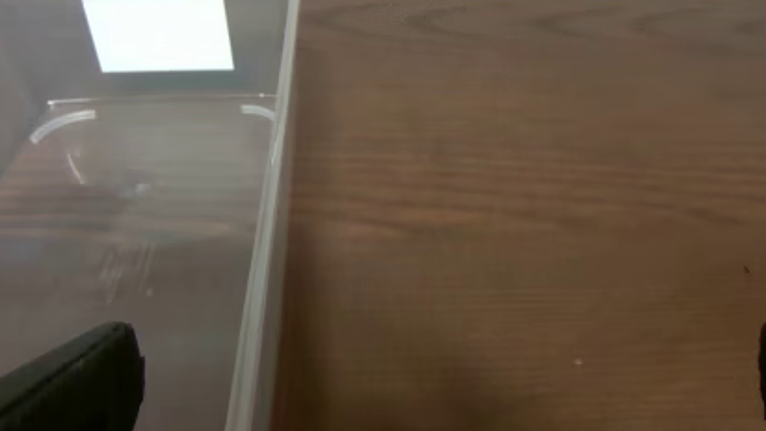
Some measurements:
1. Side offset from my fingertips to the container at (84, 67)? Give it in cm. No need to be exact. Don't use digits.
Left by twenty-four centimetres.
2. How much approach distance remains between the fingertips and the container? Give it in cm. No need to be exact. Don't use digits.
Twenty-nine centimetres.
